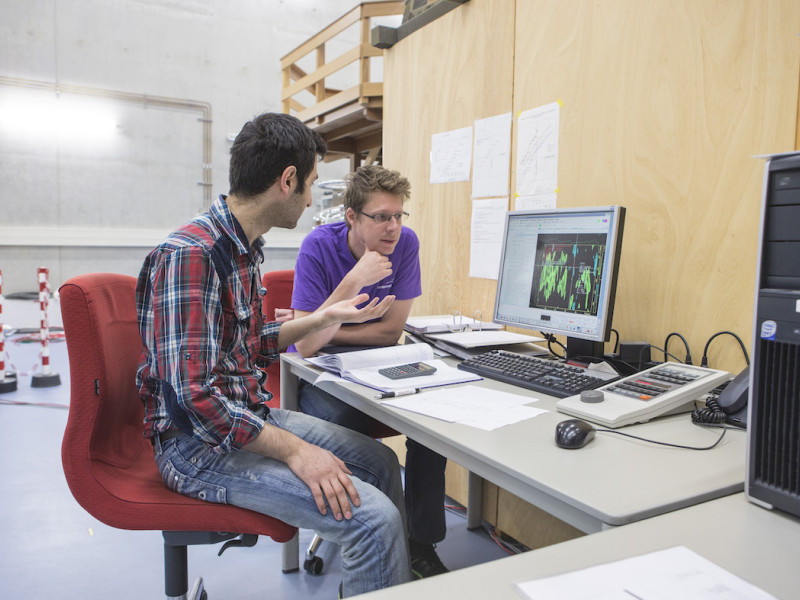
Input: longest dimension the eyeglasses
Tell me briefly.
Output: About 0.14 metres, I think.
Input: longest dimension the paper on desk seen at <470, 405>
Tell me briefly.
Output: About 0.33 metres, I think.
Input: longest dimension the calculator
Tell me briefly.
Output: About 0.13 metres, I think.
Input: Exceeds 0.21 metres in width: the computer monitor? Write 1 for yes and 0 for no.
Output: 1
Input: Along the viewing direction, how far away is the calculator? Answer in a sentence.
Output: It's 1.88 metres away.
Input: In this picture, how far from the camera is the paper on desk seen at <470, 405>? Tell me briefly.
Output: 1.65 metres or so.
